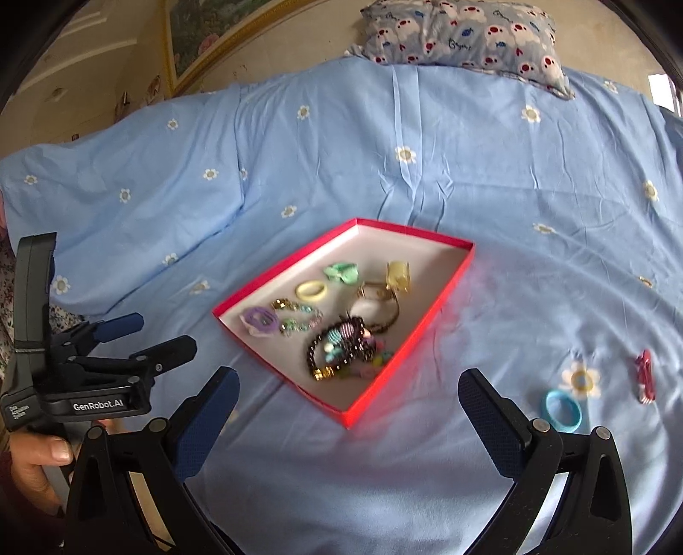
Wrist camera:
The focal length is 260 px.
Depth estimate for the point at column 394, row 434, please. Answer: From where the picture was taken, the point at column 394, row 434 is about 165 mm away.
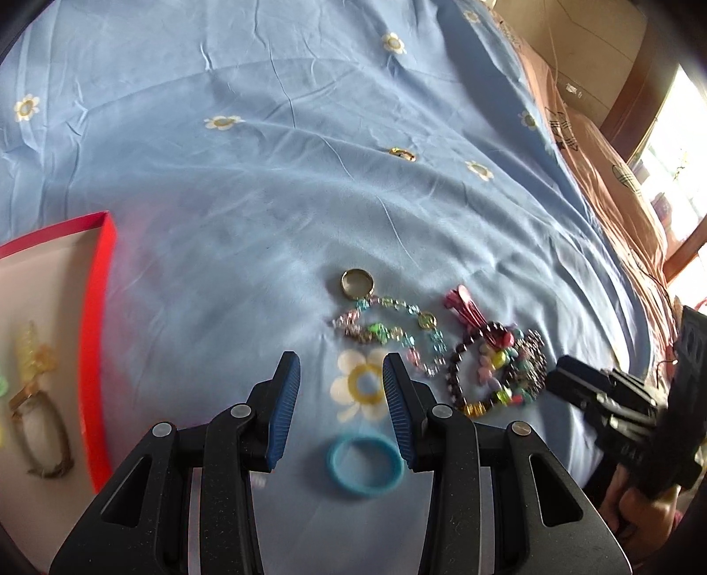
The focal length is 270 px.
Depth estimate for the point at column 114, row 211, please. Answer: From where the picture was taken, the point at column 114, row 211 is about 170 mm away.
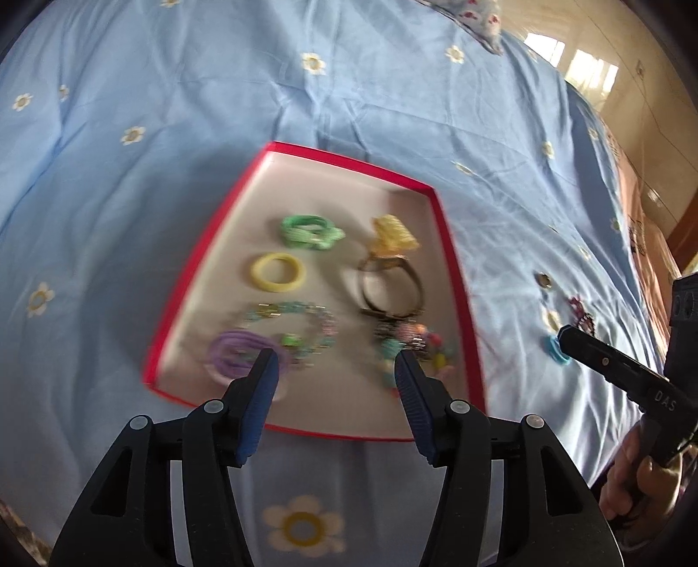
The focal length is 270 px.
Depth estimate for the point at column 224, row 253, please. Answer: From where the picture was taken, the point at column 224, row 253 is about 203 mm away.
